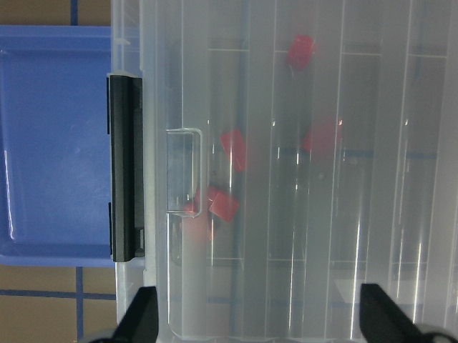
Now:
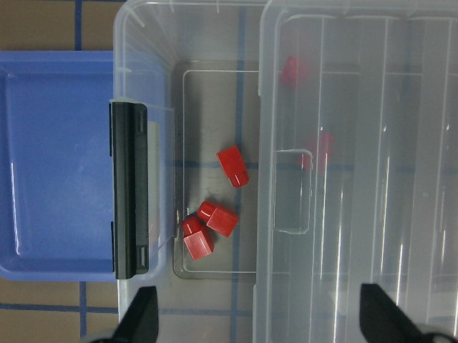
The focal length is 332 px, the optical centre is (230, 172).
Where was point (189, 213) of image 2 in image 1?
[189, 198]
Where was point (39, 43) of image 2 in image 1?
[33, 19]
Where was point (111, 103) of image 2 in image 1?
[109, 77]
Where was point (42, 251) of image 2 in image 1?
[37, 236]
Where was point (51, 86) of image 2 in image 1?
[46, 64]
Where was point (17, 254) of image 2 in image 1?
[11, 238]
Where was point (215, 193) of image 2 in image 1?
[216, 177]
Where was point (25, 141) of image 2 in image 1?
[19, 121]
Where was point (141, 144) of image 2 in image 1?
[140, 121]
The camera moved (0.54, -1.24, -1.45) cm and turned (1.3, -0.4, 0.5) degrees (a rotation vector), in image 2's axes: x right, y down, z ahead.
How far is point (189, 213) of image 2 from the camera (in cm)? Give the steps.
In image 1: (189, 198)
Lens distortion: small
With the camera's turn undone = (189, 198) rotated by (-1.3, 0.4, -0.5) degrees = (192, 206)
Parallax in y = 206 - 213 = -7 px, too small to triangulate
Depth ~ 49.9 cm
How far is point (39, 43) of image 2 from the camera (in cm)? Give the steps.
In image 1: (33, 19)
Lens distortion: small
With the camera's turn undone = (33, 19) rotated by (-1.3, 0.4, -0.5) degrees = (37, 30)
Parallax in y = 30 - 43 = -13 px
Pixels from centre = 30 - 172 = -142 px
Depth = (focal length * move down - pixels from centre * move ahead) / parallax = (332 * (-1.24) - (-142) * (-1.45)) / (-13) = (-411.68 - 205.9) / (-13) = -617.58 / (-13) = 47.5 cm
